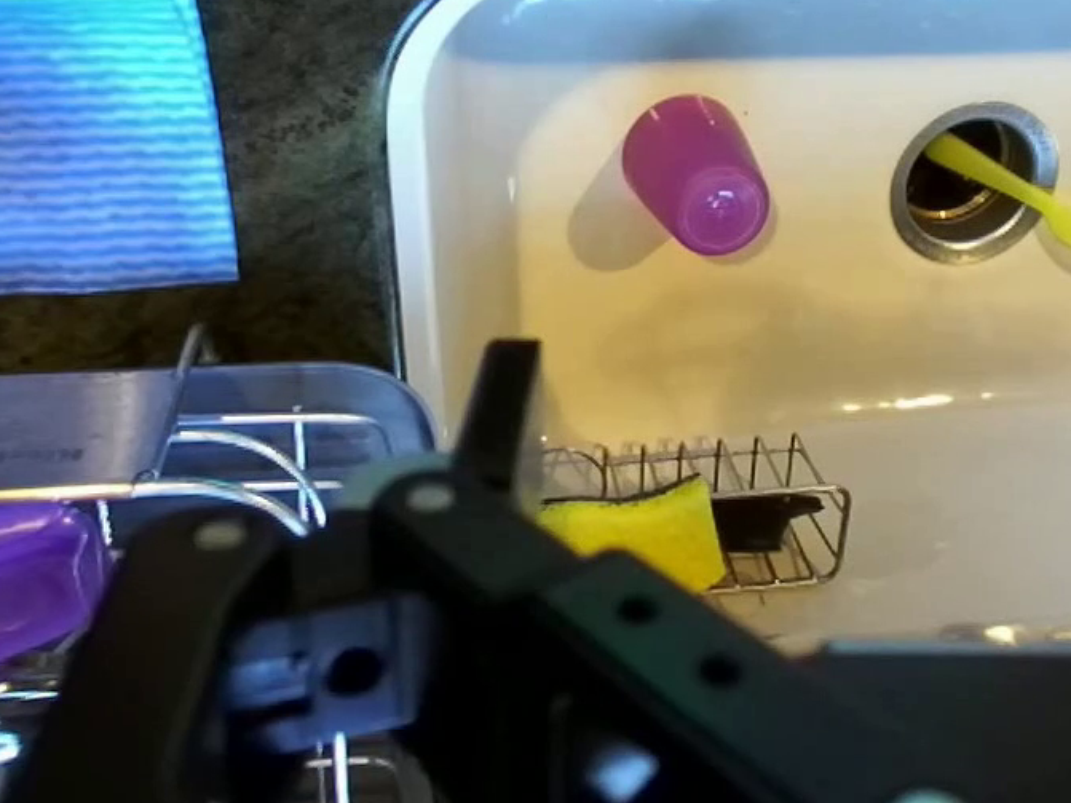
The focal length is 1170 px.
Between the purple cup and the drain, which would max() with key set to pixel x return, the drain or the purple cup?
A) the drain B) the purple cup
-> A) the drain
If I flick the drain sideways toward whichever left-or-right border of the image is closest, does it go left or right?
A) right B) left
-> A) right
